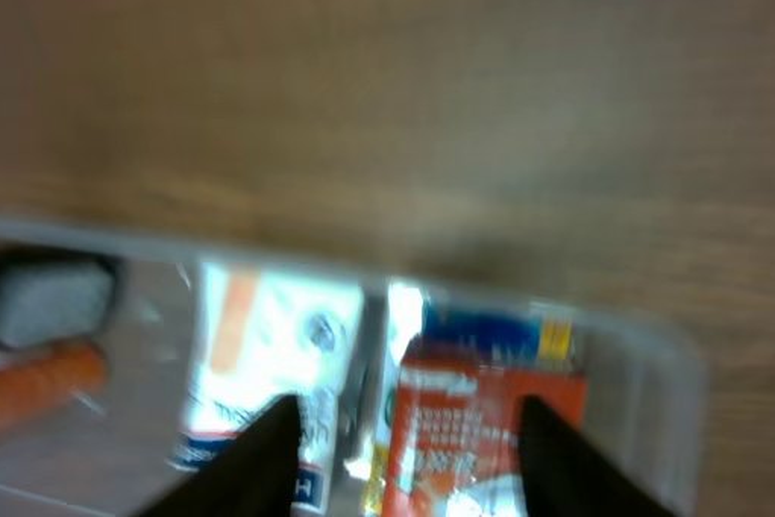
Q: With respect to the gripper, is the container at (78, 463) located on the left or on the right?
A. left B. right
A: A
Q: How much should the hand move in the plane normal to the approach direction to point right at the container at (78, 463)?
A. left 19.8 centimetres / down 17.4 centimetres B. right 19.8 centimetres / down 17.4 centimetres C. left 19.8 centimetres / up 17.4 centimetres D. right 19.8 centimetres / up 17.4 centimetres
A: A
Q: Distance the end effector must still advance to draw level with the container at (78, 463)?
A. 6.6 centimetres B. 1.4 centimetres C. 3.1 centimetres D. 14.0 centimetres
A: D
